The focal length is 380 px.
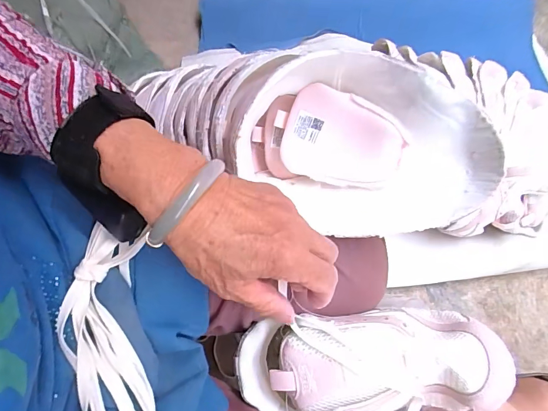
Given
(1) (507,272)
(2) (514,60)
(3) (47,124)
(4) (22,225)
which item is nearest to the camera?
(3) (47,124)

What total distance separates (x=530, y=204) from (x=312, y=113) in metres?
0.490

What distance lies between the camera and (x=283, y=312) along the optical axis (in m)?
0.261

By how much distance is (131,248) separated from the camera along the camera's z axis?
0.302m

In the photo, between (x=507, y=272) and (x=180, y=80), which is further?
(x=507, y=272)

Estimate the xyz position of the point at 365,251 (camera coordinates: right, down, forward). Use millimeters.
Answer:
(73, 37, 309)

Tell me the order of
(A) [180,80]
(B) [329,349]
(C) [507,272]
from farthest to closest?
1. (C) [507,272]
2. (A) [180,80]
3. (B) [329,349]

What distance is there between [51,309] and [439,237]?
60.3 centimetres

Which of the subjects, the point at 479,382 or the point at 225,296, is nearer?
the point at 225,296

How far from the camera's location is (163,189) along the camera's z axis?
0.216m

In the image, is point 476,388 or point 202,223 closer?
point 202,223

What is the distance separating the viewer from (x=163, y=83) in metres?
0.432

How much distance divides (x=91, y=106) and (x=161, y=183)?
6.0cm

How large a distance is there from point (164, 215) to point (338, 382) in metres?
0.194

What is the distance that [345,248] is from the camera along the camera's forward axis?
30.6 centimetres

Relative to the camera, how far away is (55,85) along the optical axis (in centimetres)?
21.9

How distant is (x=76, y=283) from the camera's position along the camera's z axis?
28.5 centimetres

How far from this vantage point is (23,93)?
0.216 metres

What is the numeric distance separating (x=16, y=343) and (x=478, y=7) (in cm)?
105.2

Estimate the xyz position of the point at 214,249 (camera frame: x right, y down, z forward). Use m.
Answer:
(-0.034, 0.025, 0.221)

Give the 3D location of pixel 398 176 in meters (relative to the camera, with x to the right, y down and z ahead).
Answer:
(0.108, -0.025, 0.332)

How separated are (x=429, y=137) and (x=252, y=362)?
0.814ft

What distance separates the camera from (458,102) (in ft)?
0.960
